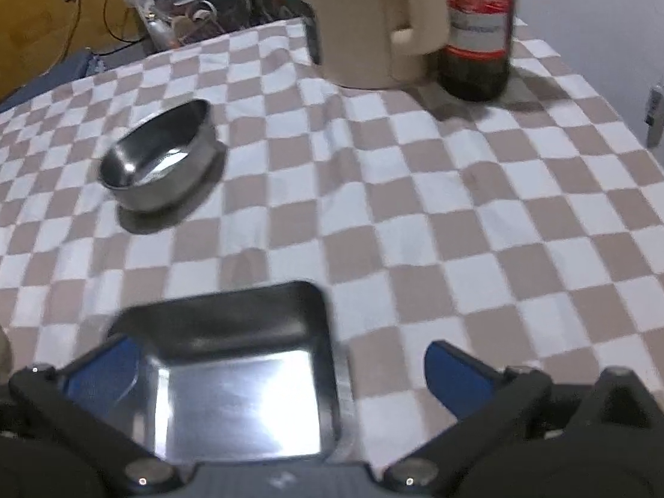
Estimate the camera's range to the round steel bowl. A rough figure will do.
~40 centimeters
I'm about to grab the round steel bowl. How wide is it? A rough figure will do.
~10 centimeters
